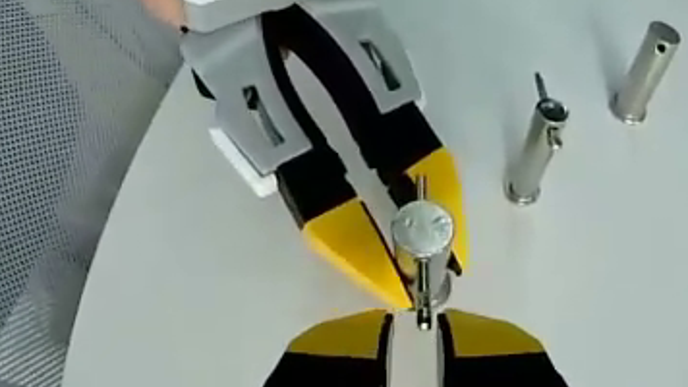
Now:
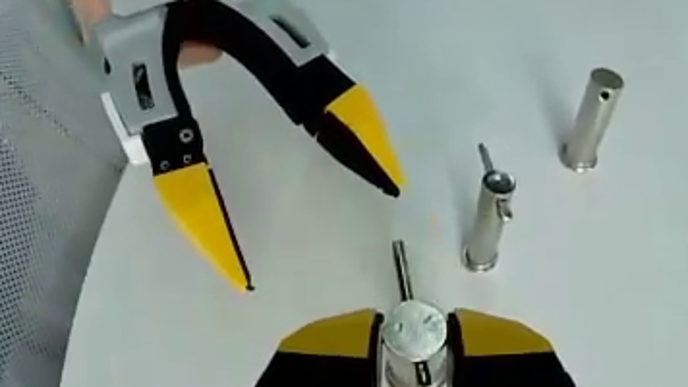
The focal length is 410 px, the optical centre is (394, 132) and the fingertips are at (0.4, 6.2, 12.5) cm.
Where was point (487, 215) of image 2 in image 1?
[537, 144]
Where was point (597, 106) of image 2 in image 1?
[652, 58]
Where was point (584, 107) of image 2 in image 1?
[639, 58]
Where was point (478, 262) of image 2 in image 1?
[520, 194]
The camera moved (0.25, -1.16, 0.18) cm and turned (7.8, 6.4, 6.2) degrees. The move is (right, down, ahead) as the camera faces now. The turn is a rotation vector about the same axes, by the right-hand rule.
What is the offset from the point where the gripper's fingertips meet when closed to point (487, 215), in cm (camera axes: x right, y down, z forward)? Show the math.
Same point in image 1: (537, 144)
Lens distortion: too large to triangulate
Depth by eye ≈ 15.9 cm
Right of the camera ≈ 3.8 cm
Down from the camera ≈ 3.3 cm
Offset = (right, down, depth) - fingertips = (3.8, 3.3, 15.9) - (0.4, 6.2, 12.5) = (3.4, -2.9, 3.4) cm
Between the fingers? no
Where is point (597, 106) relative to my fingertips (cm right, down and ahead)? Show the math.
Same point in image 1: (652, 58)
Lens distortion: too large to triangulate
Depth by eye ≈ 19.9 cm
Right of the camera ≈ 10.8 cm
Down from the camera ≈ -1.4 cm
Offset = (right, down, depth) - fingertips = (10.8, -1.4, 19.9) - (0.4, 6.2, 12.5) = (10.4, -7.6, 7.4) cm
Between the fingers? no
